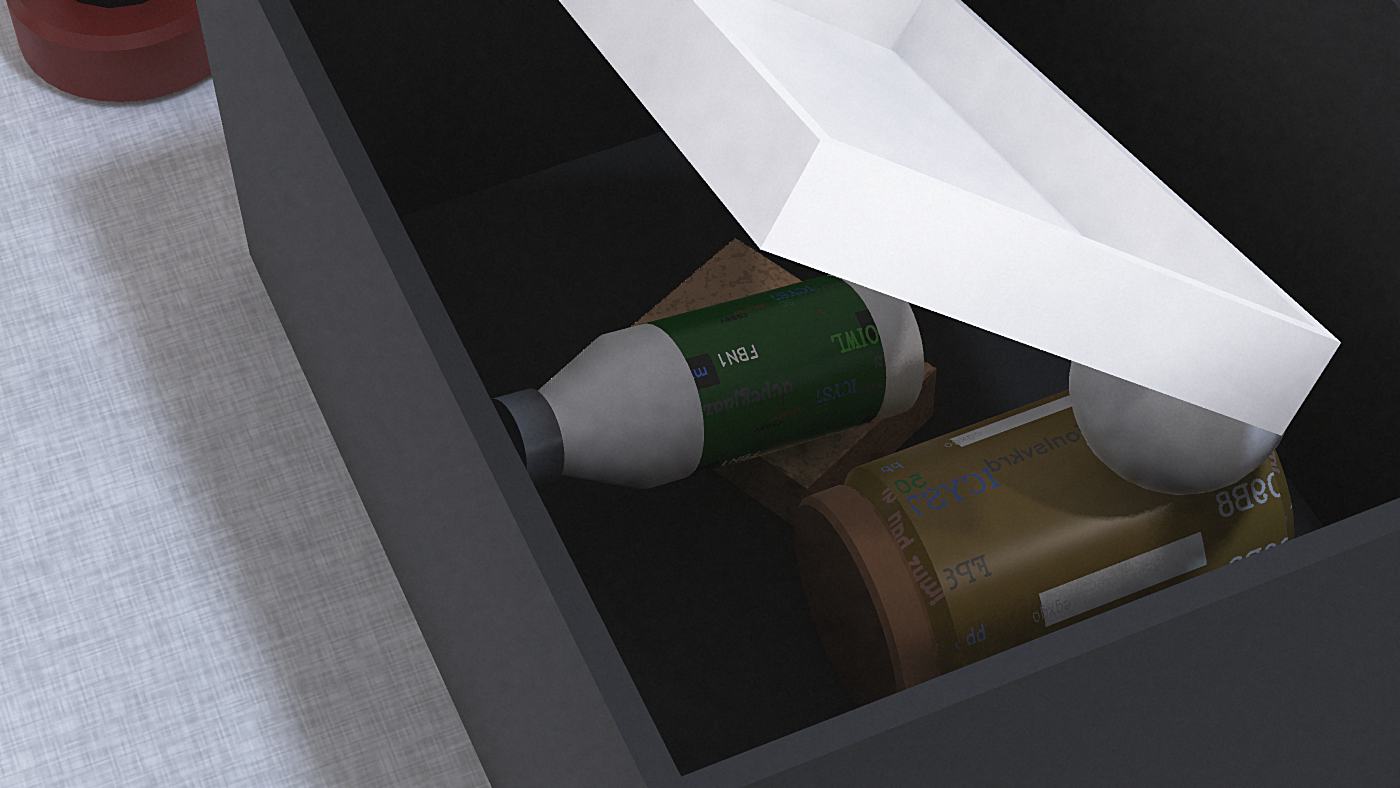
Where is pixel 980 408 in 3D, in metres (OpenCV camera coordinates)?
(0.098, 0.005, 0.976)

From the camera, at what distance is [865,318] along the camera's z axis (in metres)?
0.899

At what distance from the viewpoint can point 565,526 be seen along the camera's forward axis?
0.947 metres

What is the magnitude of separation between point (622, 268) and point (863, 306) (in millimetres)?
145

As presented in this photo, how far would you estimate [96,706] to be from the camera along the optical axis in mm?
908

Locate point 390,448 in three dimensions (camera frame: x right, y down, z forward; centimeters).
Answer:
(-9.4, 1.7, 84.7)

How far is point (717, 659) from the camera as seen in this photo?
0.912 metres

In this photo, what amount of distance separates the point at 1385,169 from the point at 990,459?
14.6cm

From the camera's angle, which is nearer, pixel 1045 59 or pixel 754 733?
pixel 754 733

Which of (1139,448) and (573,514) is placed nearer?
(1139,448)

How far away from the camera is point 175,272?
3.364ft

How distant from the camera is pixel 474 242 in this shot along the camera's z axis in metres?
1.028

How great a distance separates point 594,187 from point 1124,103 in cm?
20.1

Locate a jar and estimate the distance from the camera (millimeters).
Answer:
(1004,545), 840 millimeters

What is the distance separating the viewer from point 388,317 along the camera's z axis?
0.764 meters

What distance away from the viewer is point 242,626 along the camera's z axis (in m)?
0.927

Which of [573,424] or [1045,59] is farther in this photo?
[1045,59]

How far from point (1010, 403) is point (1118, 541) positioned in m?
0.137
